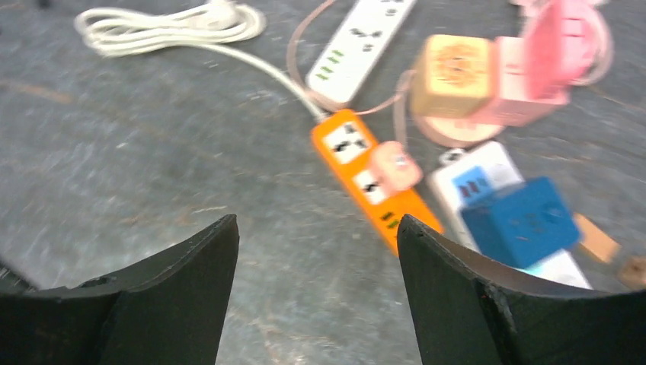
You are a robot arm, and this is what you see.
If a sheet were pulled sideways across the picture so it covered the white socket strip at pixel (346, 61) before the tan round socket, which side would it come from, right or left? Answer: left
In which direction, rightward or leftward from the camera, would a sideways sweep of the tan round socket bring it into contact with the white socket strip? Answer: leftward
